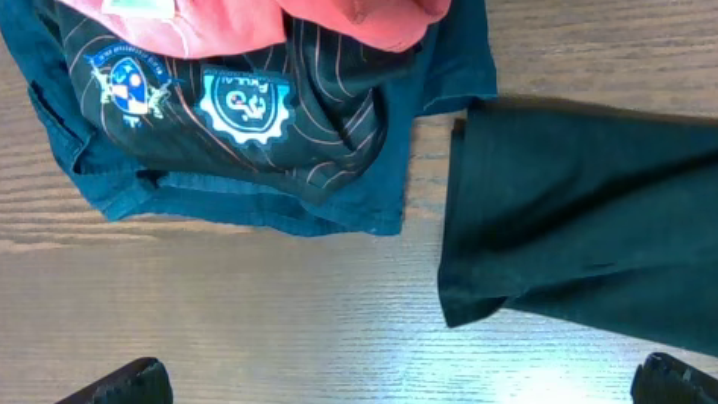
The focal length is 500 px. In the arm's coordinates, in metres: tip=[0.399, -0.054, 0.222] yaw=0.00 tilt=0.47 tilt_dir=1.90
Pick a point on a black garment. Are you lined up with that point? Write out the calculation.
Black garment: pixel (683, 236)
Where the gripper would land: (456, 256)
Error right in the picture ~ 0.137 m
Error up in the picture ~ 0.016 m
Picture right, in the arm's axes = (cos(yaw), sin(yaw)) = (cos(0.00), sin(0.00)) = (1.000, 0.000)
Picture up, in the arm's axes = (-sin(yaw), cos(yaw)) = (0.000, 1.000)
Move = error right * picture right + error up * picture up = 0.137 * (1.000, 0.000) + 0.016 * (0.000, 1.000) = (0.137, 0.016) m
Target = tip + move = (0.399, -0.054) + (0.137, 0.016) = (0.536, -0.038) m
Distance to move = sqrt(0.137**2 + 0.016**2) = 0.138 m
Lined up (within 0.02 m)? 0.138 >= 0.02, so no
